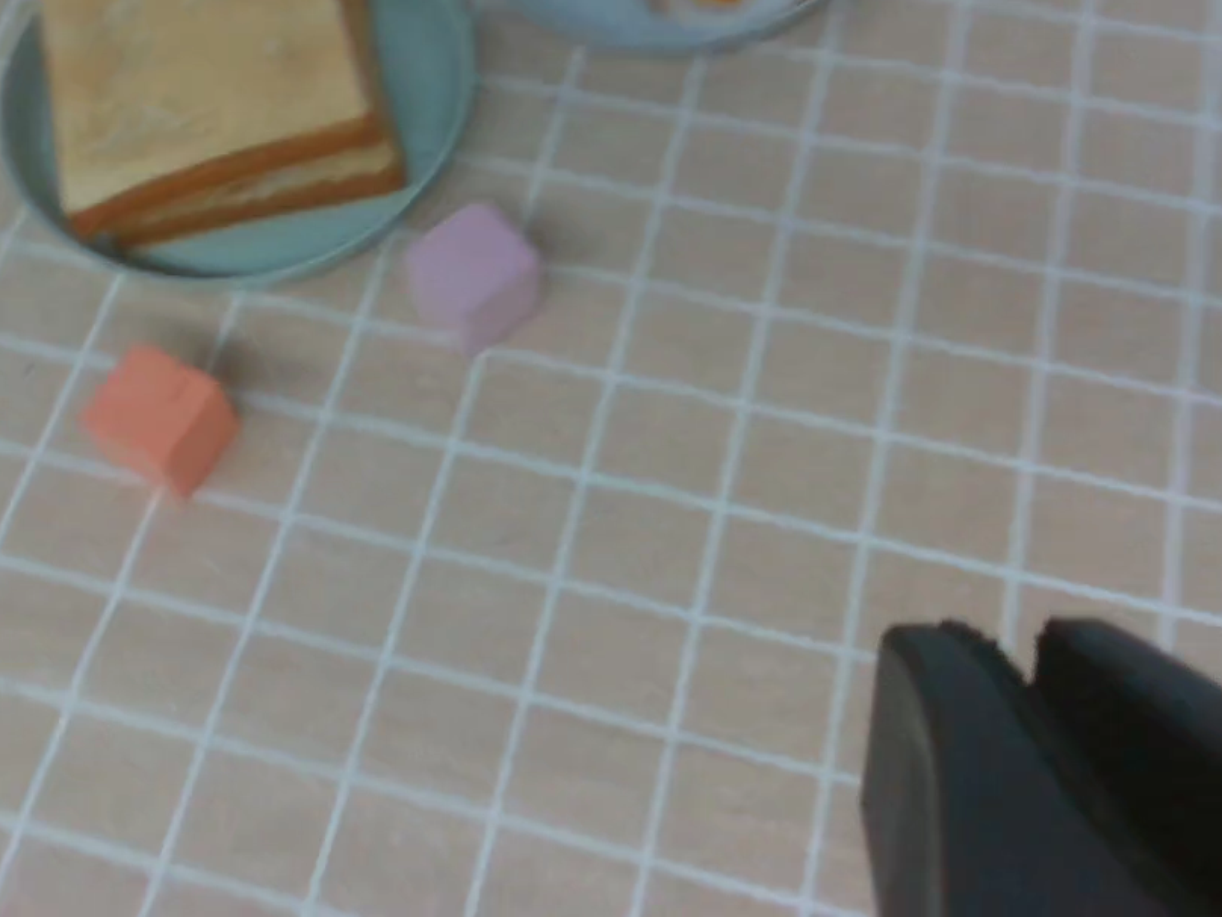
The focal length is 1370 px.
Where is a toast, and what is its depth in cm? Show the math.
Pixel: (210, 87)
Edge pixels: (54, 113), (348, 27)
Apparent span = √((348 − 54)² + (113 − 27)²) = 306 px
Real span ≈ 11.5 cm
Depth = focal length × real span ÷ apparent span = 1370 × 11.5 ÷ 306 = 51.5 cm
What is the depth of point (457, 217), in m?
0.49
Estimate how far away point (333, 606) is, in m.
0.46
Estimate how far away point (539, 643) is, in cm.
45.3
